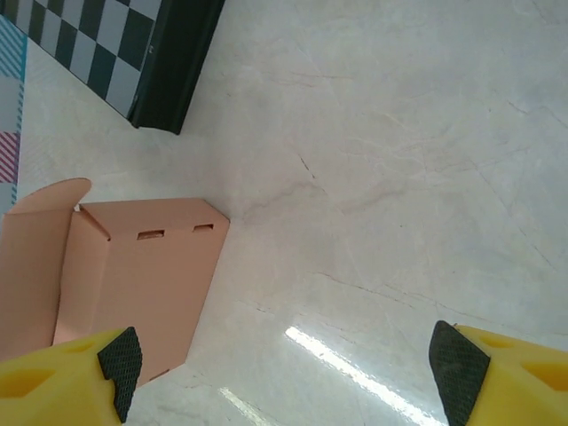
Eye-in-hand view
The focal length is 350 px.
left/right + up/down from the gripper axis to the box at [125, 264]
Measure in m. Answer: left: 0.097, down: 0.050
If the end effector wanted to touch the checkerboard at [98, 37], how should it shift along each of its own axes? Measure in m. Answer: left: 0.167, up: 0.078, forward: 0.280
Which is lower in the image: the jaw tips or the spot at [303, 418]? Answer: the spot at [303, 418]
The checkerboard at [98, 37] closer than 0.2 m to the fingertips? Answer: nope
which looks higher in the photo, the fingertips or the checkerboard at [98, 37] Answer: the checkerboard at [98, 37]
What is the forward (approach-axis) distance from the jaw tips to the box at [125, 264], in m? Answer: 0.110
